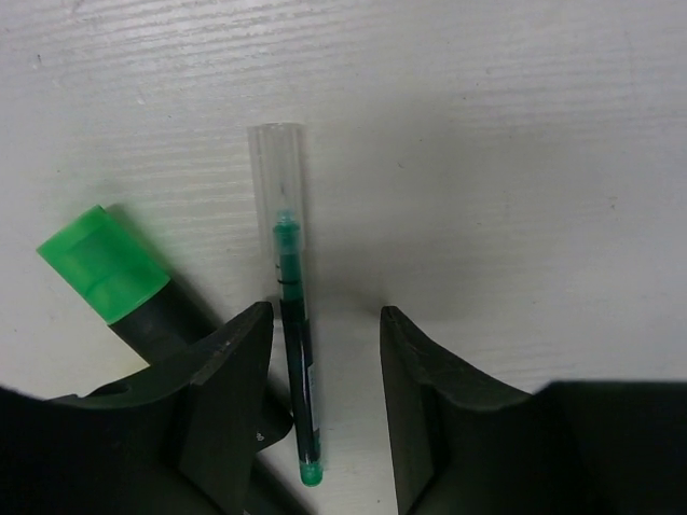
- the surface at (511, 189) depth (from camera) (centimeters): 13.4
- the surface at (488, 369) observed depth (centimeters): 15.8
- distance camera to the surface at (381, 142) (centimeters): 12.9
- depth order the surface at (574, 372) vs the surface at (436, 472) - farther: surface at (574, 372)
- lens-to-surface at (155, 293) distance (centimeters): 13.4
